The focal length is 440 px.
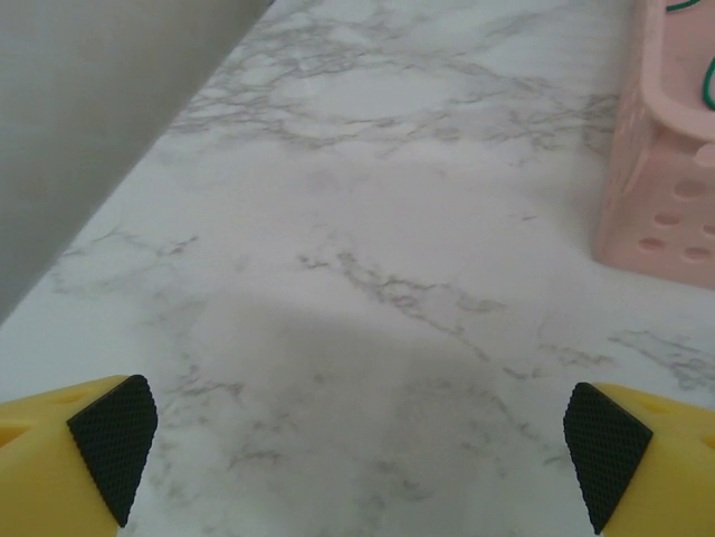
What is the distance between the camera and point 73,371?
0.662ft

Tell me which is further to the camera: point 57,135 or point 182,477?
point 57,135

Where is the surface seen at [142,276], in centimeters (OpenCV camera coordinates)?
(-11.2, 0.5, 22.7)

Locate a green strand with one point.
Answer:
(708, 81)

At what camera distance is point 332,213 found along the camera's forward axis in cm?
22.9

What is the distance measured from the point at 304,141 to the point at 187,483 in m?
0.19

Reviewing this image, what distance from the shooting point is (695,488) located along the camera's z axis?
6.0cm

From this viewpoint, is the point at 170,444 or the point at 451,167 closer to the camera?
the point at 170,444

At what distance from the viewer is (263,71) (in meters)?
0.32

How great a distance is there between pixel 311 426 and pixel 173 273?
11.2 cm

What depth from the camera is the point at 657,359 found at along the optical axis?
16.1 centimetres

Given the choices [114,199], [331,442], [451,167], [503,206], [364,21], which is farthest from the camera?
[364,21]

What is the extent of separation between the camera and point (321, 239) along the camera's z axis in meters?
0.22

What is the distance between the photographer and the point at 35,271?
0.927 ft

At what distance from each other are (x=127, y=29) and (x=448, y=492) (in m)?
0.37

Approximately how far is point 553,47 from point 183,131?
24.9 centimetres

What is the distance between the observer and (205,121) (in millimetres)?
296

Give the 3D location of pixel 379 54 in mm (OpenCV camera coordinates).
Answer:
(17, -150, 306)
